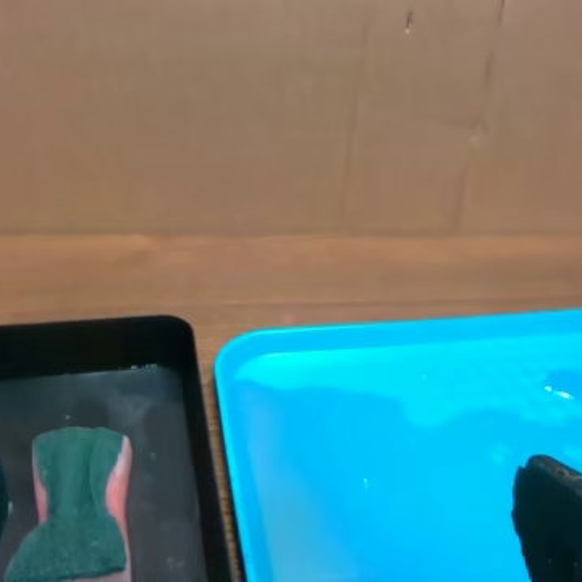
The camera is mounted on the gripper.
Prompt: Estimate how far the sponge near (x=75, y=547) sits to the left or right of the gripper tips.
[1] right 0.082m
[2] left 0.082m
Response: 2

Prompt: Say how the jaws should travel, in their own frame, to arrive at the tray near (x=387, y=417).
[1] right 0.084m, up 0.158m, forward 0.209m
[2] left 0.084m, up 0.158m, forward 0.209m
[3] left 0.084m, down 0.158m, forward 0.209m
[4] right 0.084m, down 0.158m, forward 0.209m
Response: 4

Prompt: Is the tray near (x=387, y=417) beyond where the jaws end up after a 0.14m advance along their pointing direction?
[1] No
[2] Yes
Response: 2

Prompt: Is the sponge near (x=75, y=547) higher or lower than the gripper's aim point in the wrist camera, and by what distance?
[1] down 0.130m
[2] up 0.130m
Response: 1

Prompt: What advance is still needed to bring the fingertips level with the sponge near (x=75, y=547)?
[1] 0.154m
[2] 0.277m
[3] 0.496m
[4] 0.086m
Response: 4

